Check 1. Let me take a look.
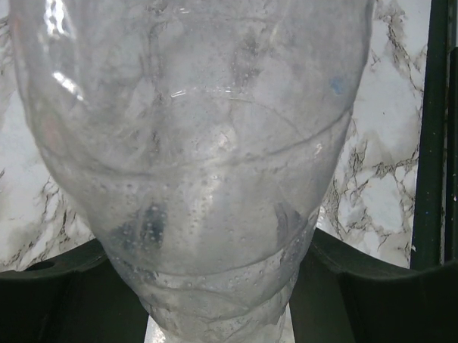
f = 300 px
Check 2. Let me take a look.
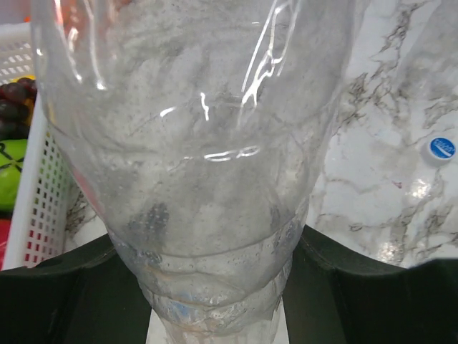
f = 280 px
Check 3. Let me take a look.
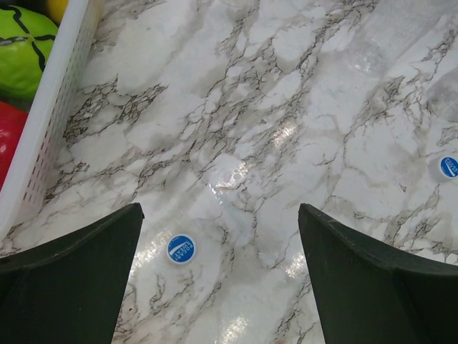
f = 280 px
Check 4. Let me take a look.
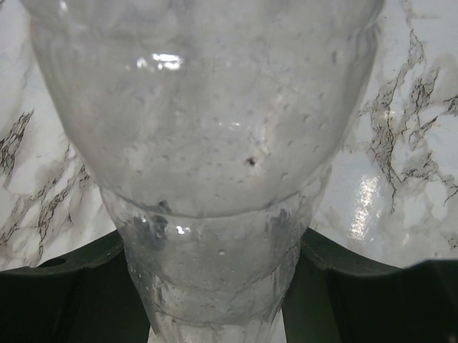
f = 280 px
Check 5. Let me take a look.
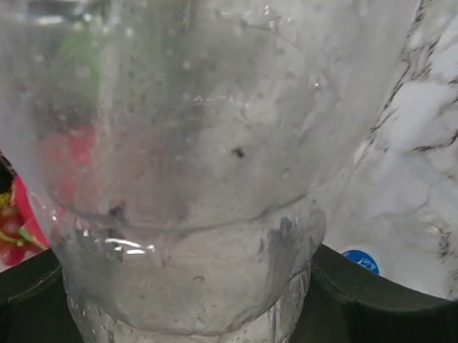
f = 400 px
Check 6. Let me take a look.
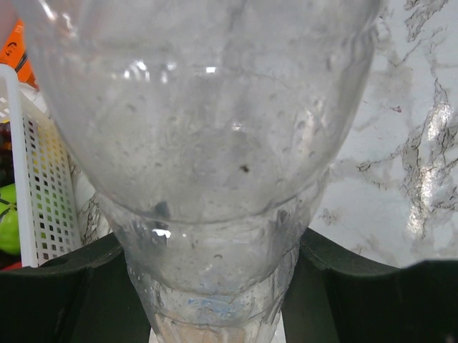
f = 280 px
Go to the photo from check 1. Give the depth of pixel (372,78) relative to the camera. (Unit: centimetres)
The distance between the camera and pixel (372,78) comes out to 33.6 cm.
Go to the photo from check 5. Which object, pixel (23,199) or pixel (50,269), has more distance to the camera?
Between pixel (50,269) and pixel (23,199), the one that lies farther from the camera is pixel (23,199).
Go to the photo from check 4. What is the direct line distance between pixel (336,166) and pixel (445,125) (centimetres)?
distance from pixel (336,166) to pixel (445,125) is roughly 8.8 cm
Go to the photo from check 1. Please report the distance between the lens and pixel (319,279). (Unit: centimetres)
The picture puts pixel (319,279) at a depth of 8.2 cm.
